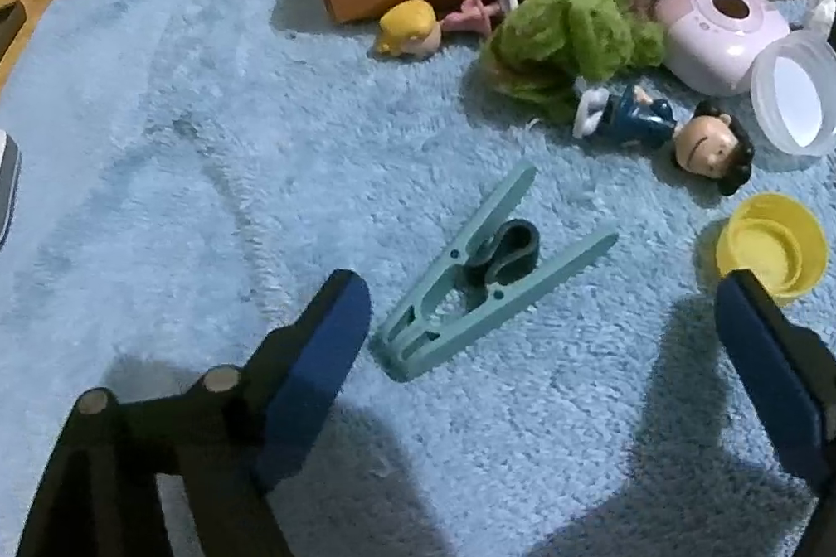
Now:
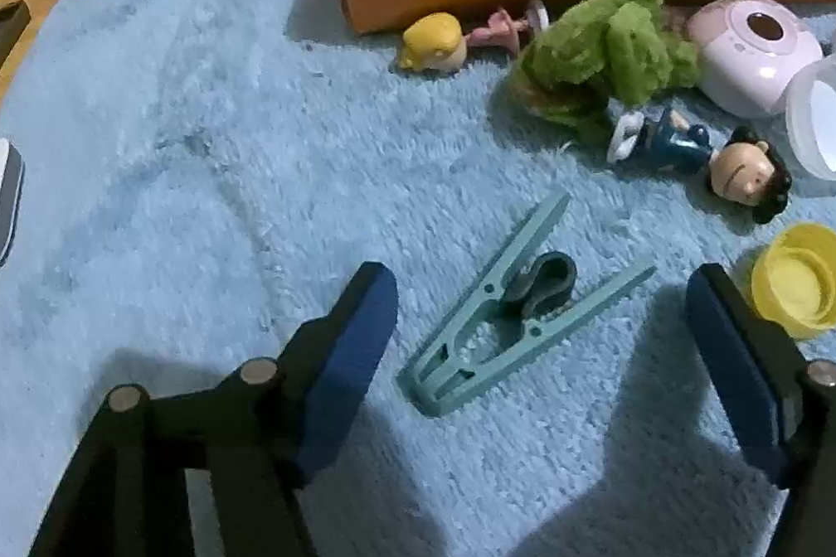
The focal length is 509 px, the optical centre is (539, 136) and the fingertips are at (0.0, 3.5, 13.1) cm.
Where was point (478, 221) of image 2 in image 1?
[448, 196]
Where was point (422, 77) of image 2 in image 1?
[399, 61]
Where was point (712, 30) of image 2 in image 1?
[677, 10]
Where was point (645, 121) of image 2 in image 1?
[610, 97]
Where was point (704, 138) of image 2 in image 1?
[667, 113]
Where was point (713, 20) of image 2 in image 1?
[680, 1]
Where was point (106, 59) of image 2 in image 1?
[100, 55]
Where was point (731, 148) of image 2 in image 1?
[695, 122]
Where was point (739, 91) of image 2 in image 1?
[705, 69]
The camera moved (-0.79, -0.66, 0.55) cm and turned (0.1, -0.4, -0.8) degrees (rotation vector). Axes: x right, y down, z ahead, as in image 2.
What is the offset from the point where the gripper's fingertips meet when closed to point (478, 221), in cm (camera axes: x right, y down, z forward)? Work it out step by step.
Match in image 1: (448, 196)
Lens distortion: small
With the camera's turn undone = (448, 196) rotated by (-0.1, 0.4, 0.8) degrees = (451, 196)
Shift in x = 451 − 478 = -27 px
Pixels from centre = 451 − 539 = -88 px
Depth = (focal length × move right − pixels from centre × move ahead) ÷ shift = (509 × (-0.79) − (-88) × 0.55) ÷ (-27) = (-402.11 − (-48.4)) ÷ (-27) = -353.71 ÷ (-27) = 13.1 cm
Right of the camera = (x − centre x) × depth ÷ focal length = (478 − 539) × 13.1 ÷ 509 = -1.6 cm
Down from the camera = (y − centre y) × depth ÷ focal length = (221 − 136) × 13.1 ÷ 509 = 2.2 cm
Offset = (right, down, depth) − fingertips = (-1.6, 2.2, 13.1) − (0.0, 3.5, 13.1) = (-1.6, -1.3, 0.0) cm
Is that point where the fingertips would close? maybe
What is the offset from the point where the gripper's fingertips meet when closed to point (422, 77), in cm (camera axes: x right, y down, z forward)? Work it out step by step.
Match in image 1: (399, 61)
Lens distortion: too large to triangulate
Estimated depth ≈ 16.5 cm
Right of the camera = (x − centre x) × depth ÷ focal length = (422 − 539) × 16.5 ÷ 509 = -3.8 cm
Down from the camera = (y − centre y) × depth ÷ focal length = (77 − 136) × 16.5 ÷ 509 = -1.9 cm
Offset = (right, down, depth) − fingertips = (-3.8, -1.9, 16.5) − (0.0, 3.5, 13.1) = (-3.8, -5.4, 3.4) cm
Is that point where the fingertips would close? no
